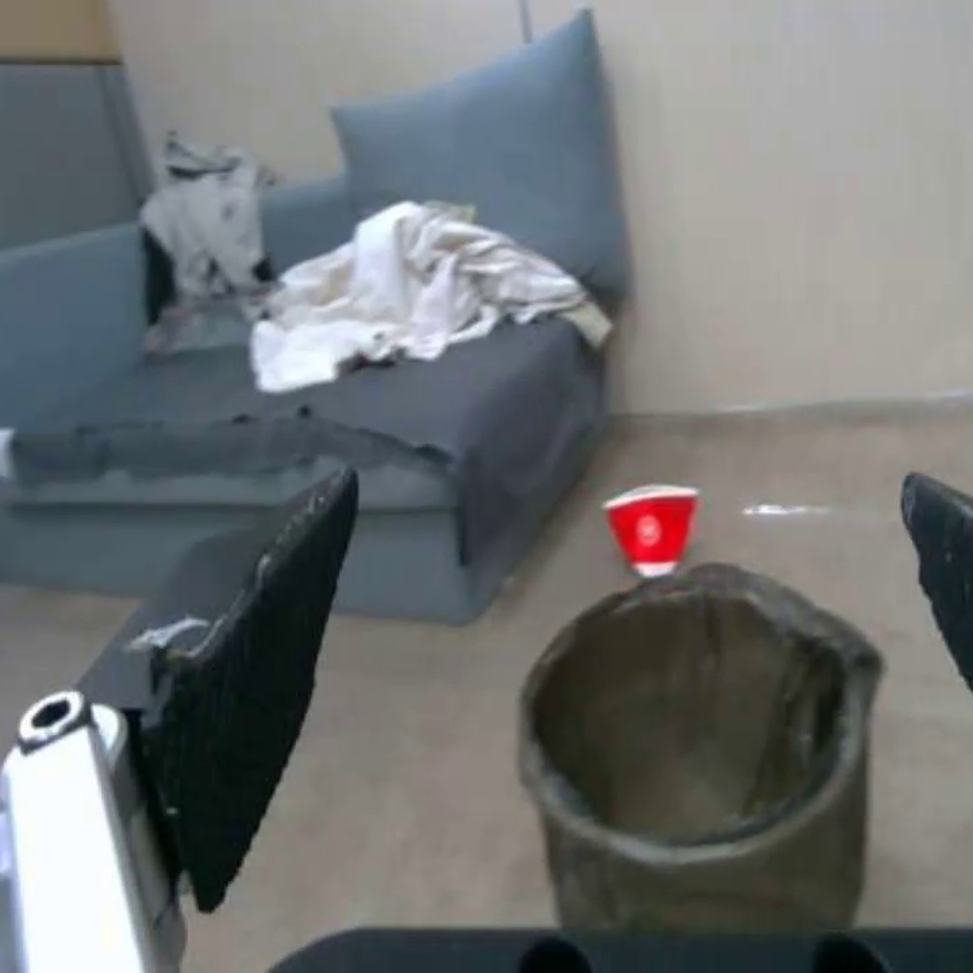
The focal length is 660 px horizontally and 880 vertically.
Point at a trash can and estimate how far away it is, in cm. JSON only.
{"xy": [696, 758], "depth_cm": 61.0}
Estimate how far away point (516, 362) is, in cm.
116.2
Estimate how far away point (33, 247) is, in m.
1.559
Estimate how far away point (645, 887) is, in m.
0.387
